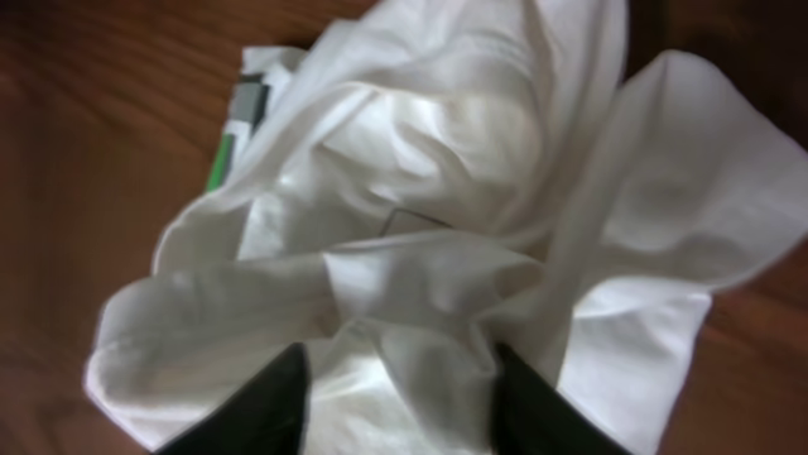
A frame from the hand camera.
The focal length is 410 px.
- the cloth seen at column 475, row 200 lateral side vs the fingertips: Right
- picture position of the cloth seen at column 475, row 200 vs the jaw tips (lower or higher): Higher
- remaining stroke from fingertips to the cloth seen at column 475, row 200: 0.08 m
